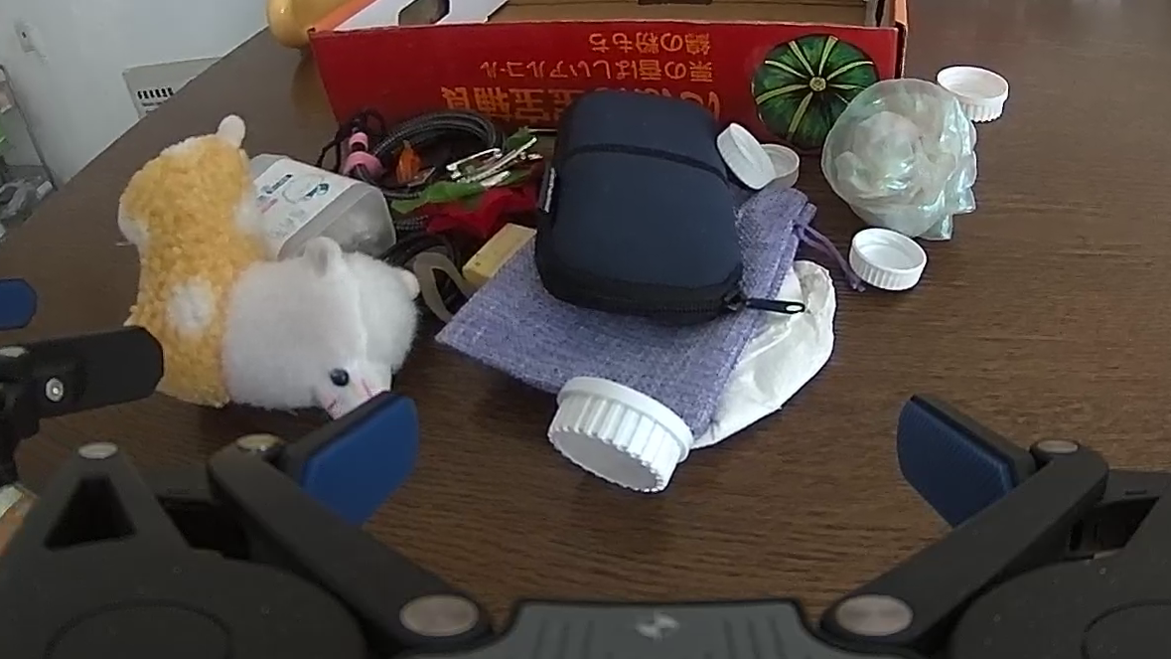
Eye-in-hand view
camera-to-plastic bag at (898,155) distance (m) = 0.273
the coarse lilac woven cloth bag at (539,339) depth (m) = 0.250
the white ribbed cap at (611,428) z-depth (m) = 0.195
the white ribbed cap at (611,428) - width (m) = 0.037
